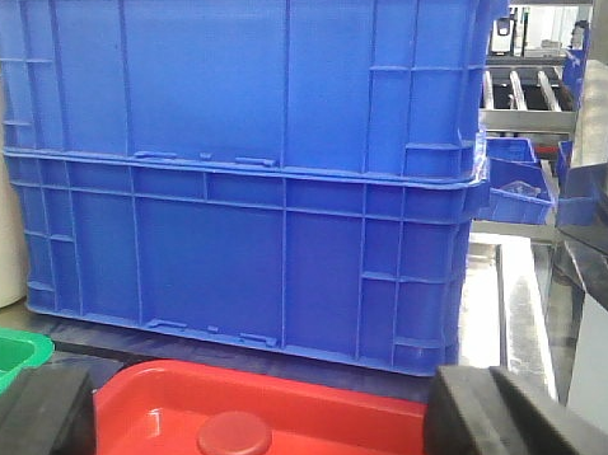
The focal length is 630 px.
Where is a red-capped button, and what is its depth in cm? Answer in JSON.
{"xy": [233, 439], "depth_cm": 31.5}
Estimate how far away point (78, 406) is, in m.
0.098
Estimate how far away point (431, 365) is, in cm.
50.2
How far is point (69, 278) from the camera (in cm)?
59.6
